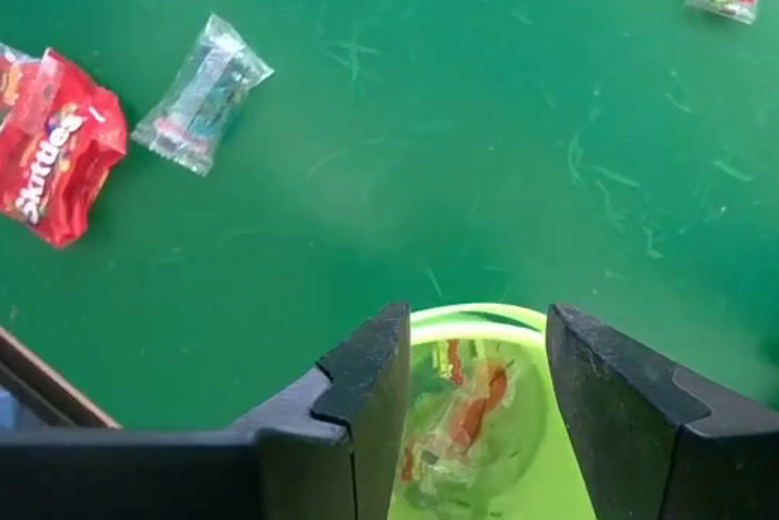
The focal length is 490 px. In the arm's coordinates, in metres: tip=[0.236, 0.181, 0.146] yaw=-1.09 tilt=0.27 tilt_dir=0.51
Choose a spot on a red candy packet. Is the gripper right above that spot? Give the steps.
Red candy packet: pixel (59, 145)
Going straight down, the gripper lands at: (467, 254)
Offset right in the picture ~ -0.200 m
Offset up in the picture ~ 0.056 m
Picture right, in the arm's axes = (cos(yaw), sin(yaw)) = (cos(-1.09), sin(-1.09)) = (0.462, -0.887)
Picture up, in the arm's axes = (-sin(yaw), cos(yaw)) = (0.887, 0.462)
Move = offset right * picture right + offset up * picture up = -0.200 * (0.462, -0.887) + 0.056 * (0.887, 0.462) = (-0.043, 0.203) m
Target = tip + move = (0.236, 0.181) + (-0.043, 0.203) = (0.193, 0.384) m
Length of the move = sqrt((-0.043)**2 + 0.203**2) = 0.208 m
Lined up (within 0.02 m)? 0.208 >= 0.02, so no
